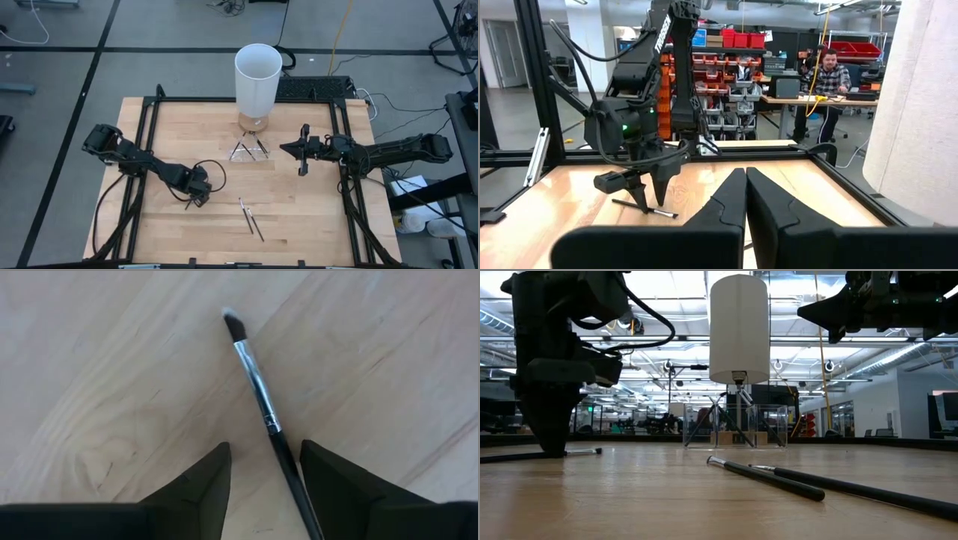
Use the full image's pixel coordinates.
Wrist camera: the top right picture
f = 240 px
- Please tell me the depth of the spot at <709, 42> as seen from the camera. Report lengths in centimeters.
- approximately 210.5 centimeters
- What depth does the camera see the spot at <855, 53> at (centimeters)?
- approximately 329.9 centimeters
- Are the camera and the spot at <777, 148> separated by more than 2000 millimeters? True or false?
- false
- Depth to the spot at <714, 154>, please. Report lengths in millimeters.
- approximately 691 millimeters
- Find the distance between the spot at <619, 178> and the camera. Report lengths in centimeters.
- approximately 41.3 centimeters
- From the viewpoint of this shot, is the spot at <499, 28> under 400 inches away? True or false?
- true
